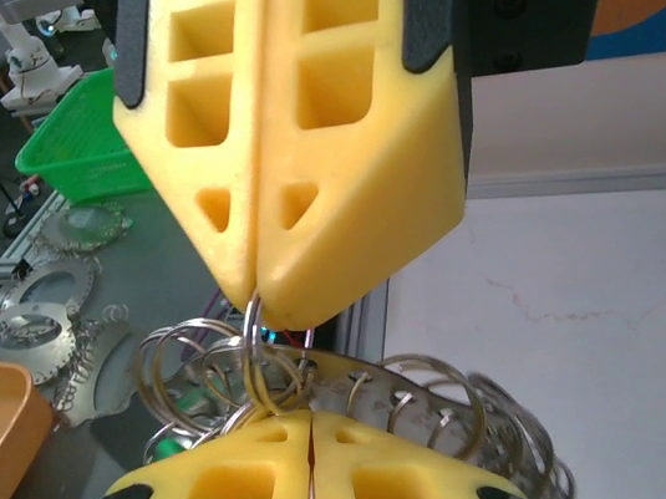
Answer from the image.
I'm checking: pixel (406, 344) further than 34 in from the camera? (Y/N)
N.
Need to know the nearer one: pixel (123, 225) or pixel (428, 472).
Pixel (428, 472).
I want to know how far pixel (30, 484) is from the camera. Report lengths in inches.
18.8 in.
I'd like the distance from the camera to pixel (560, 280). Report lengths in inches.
21.8 in.
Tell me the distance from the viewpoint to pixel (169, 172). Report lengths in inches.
2.7 in.
